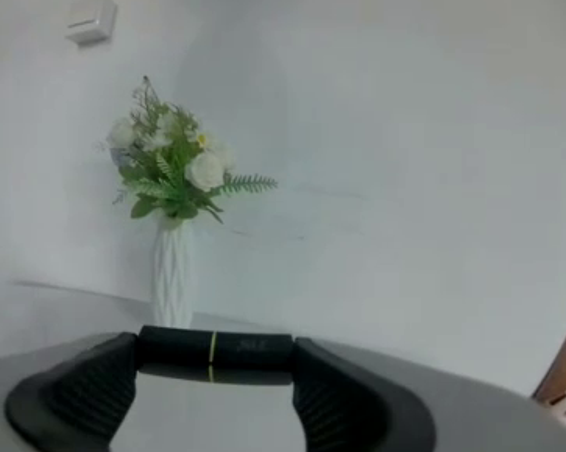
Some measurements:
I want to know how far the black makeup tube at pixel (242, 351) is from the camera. 9.3 centimetres
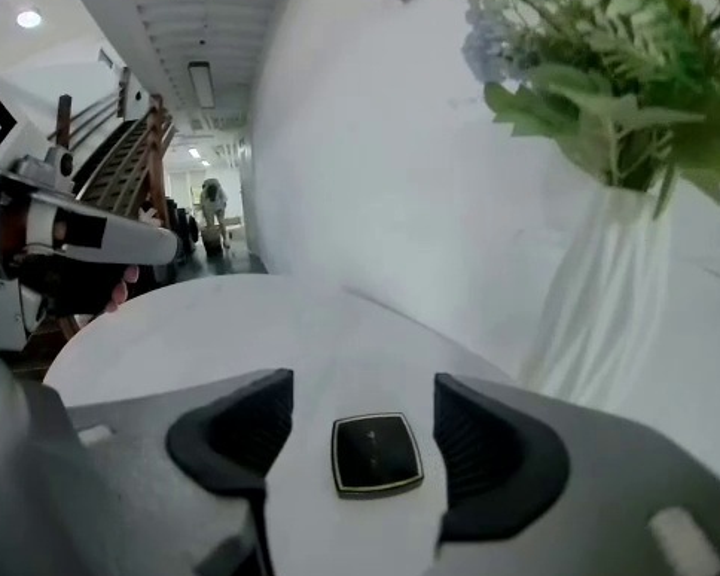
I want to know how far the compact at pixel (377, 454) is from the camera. 15.5 centimetres
